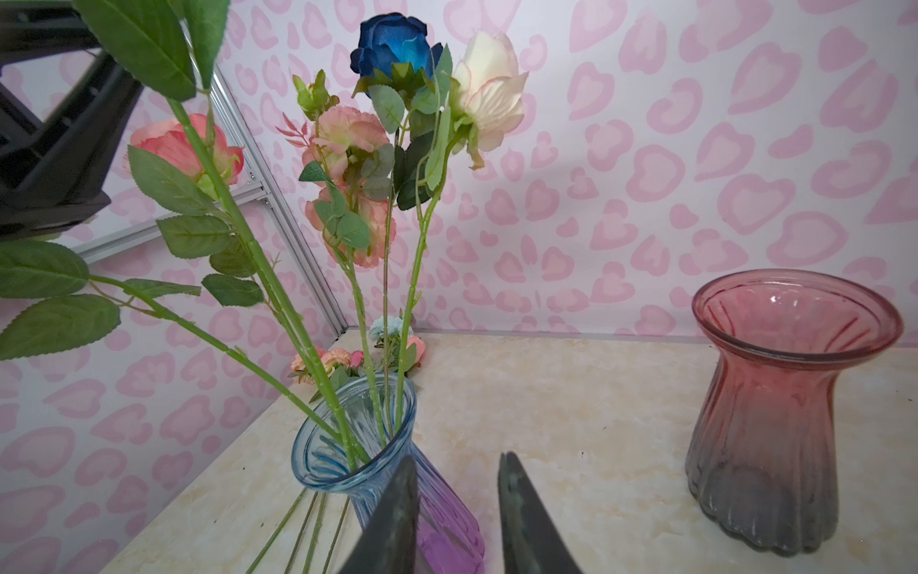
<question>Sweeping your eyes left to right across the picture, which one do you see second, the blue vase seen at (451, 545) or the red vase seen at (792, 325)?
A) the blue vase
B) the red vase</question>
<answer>B</answer>
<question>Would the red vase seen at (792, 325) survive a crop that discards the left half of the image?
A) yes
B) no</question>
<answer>A</answer>
